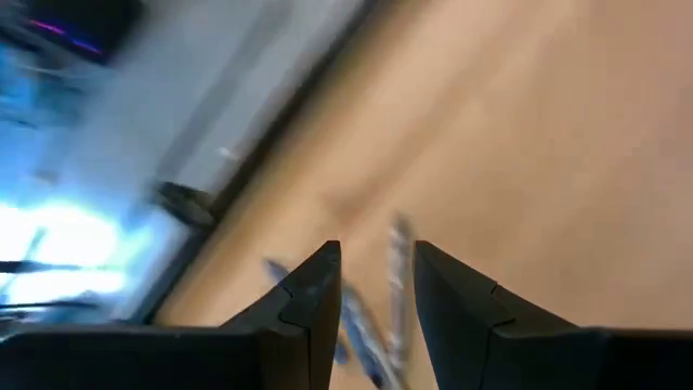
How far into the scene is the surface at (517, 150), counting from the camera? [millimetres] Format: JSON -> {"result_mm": 199}
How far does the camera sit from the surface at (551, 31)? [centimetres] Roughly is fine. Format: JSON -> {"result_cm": 20}
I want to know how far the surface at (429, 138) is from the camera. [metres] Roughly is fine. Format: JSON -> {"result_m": 0.23}
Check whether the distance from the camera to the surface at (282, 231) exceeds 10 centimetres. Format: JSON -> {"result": true}
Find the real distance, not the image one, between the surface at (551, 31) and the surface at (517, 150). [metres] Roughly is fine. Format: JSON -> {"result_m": 0.07}
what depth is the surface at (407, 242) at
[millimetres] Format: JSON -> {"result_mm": 219}
